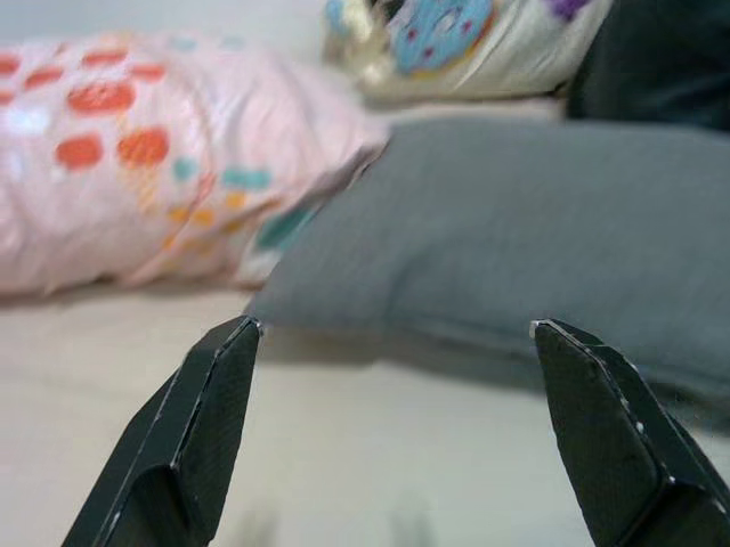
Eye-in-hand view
Operator: How far back from the lens is the surface at x=130, y=452?
Robot: 6.7cm from the camera.
Operator: What is the direct line distance between the surface at x=432, y=264 and the surface at x=391, y=520?
Robot: 14.0cm
Operator: Depth to the surface at x=489, y=254, please.
Robot: That's 26.5cm.
Operator: Distance of the surface at x=391, y=520 from the lens?
Robot: Its depth is about 24.7cm.
